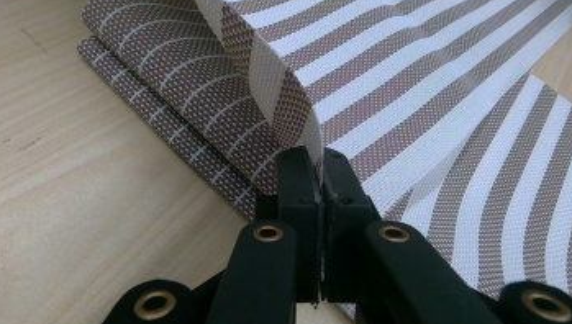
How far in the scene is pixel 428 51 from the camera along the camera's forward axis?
0.231 meters

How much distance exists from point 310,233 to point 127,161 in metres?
0.097

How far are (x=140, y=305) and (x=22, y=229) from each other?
95 mm

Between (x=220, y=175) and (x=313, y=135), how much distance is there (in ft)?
0.186

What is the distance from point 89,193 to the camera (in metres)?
0.134

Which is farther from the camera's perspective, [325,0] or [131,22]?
[325,0]

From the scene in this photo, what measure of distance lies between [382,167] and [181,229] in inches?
3.70

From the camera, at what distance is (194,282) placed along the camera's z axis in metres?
0.129

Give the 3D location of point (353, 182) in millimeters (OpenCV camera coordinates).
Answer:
(17, 5, 89)

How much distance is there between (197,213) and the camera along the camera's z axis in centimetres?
14.2

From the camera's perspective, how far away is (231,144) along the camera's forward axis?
0.134 metres

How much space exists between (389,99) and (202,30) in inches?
4.13

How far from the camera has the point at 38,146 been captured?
5.38 inches

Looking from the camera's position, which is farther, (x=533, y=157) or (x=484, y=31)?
(x=484, y=31)

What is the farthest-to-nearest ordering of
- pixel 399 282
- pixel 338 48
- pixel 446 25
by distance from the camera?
pixel 446 25, pixel 338 48, pixel 399 282

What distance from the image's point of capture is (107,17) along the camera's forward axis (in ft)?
0.472

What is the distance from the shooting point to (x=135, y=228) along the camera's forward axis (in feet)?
0.434

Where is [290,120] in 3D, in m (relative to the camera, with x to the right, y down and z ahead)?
(0.001, -0.013, 0.112)

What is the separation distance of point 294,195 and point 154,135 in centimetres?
9.4

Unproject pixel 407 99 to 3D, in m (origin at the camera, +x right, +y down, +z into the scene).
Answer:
(0.068, -0.036, 0.201)

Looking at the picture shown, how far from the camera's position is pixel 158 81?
143 millimetres

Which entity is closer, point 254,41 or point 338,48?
point 254,41

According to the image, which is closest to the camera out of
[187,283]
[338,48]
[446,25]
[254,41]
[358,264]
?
[358,264]
